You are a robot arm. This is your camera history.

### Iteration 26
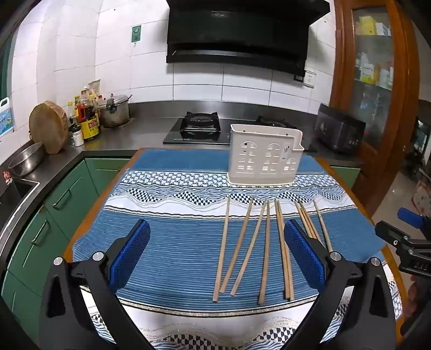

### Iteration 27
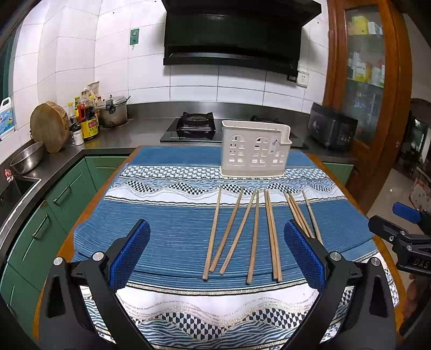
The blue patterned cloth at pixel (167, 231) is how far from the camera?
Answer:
29.1 cm
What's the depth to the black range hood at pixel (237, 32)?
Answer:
73.8 cm
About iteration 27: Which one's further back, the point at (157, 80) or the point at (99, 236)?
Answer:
the point at (157, 80)
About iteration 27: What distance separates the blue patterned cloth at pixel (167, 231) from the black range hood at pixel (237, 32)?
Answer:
109.7 cm
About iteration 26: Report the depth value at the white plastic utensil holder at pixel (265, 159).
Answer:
38.9 cm
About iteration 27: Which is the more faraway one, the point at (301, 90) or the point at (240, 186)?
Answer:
the point at (301, 90)
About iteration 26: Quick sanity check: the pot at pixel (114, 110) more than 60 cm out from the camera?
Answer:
yes
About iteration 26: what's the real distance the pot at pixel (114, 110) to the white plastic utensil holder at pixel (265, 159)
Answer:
89.6 cm
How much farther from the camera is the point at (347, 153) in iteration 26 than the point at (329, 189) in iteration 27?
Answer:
32.1 cm
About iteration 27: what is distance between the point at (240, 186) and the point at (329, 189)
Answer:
28.1 cm
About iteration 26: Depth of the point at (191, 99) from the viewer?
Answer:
102.9 cm
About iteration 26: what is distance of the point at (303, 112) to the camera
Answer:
105.1 cm
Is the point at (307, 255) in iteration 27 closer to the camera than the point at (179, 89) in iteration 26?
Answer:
yes
